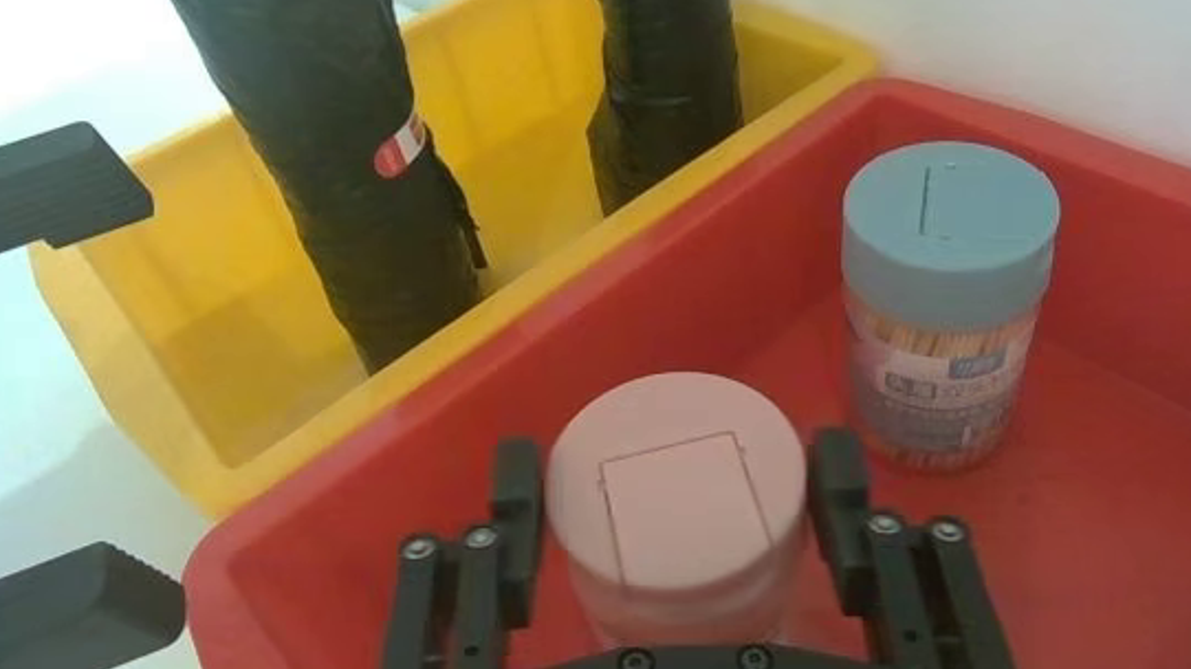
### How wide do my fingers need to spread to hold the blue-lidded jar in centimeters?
4.4 cm

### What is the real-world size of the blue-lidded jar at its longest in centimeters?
8.9 cm

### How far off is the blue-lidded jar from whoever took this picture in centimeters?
20.1 cm

